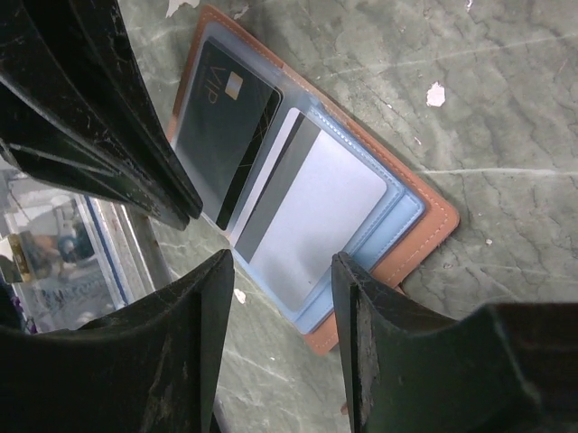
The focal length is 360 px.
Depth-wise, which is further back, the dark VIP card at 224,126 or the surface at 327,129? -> the dark VIP card at 224,126
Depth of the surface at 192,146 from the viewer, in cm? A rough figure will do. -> 20 cm
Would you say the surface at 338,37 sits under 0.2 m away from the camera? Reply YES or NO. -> YES
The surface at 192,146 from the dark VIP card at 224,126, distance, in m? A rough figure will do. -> 0.03 m
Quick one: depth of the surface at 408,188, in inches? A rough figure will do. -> 5 in
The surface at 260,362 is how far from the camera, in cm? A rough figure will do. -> 23 cm
